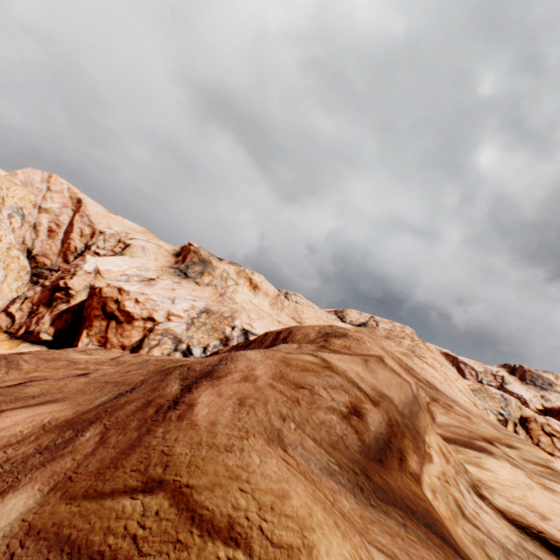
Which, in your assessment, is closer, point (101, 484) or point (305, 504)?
point (305, 504)

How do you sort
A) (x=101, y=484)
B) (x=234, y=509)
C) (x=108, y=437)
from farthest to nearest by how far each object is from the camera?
(x=108, y=437)
(x=101, y=484)
(x=234, y=509)

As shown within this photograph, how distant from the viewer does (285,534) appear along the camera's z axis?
206cm

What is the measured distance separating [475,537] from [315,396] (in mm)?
2650

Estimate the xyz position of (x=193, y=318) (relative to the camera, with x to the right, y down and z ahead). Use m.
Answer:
(-7.69, 3.47, 24.98)

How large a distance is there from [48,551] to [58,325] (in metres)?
28.4

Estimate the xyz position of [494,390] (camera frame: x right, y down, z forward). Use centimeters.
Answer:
(3577, 1843, 4662)

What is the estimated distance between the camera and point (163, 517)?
2.25 metres

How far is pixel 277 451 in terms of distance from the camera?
10.3 ft

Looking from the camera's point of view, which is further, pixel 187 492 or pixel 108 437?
pixel 108 437

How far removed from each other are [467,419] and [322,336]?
4.30 meters

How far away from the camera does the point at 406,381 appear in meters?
6.32

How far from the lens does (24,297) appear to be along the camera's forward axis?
88.7 feet

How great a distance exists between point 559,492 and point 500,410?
4878 cm

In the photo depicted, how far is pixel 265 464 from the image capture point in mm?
2646

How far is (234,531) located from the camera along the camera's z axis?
209 centimetres

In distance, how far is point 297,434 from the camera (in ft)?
12.3

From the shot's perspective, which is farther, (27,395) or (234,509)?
(27,395)

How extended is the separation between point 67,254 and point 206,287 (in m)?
17.6

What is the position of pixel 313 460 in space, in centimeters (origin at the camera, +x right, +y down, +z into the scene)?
(41, 219, 340)

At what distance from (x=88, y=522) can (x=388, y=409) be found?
4.36m

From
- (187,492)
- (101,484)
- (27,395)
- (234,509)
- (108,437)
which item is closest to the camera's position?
(234,509)

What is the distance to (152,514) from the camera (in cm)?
229
